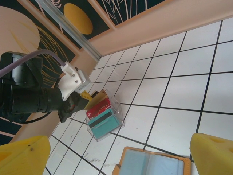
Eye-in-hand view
How far is it, along the gripper's heading, from the fingertips to the thin tan card at pixel x=95, y=97? Around 33.1 centimetres
How far laterally do the gripper fingers have to travel to be aligned with the thin tan card at pixel x=95, y=97? 7.0 centimetres to the left
